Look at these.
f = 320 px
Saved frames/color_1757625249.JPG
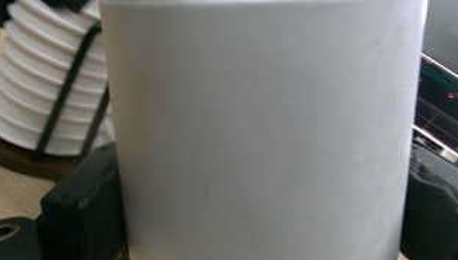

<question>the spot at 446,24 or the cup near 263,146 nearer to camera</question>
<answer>cup near 263,146</answer>
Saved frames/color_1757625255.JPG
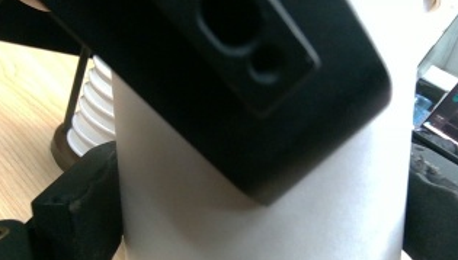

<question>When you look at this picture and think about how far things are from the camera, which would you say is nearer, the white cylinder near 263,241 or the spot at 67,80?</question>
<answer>white cylinder near 263,241</answer>
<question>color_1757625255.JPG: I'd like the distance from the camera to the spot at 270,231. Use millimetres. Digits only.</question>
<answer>56</answer>
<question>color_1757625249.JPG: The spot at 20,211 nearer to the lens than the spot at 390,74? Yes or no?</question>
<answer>No</answer>
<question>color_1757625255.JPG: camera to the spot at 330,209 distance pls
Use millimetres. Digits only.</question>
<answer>56</answer>
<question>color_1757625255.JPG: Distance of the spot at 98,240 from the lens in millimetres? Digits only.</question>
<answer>69</answer>
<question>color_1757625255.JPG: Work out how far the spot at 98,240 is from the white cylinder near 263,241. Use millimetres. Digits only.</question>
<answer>38</answer>
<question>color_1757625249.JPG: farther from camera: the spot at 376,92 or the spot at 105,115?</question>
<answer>spot at 105,115</answer>
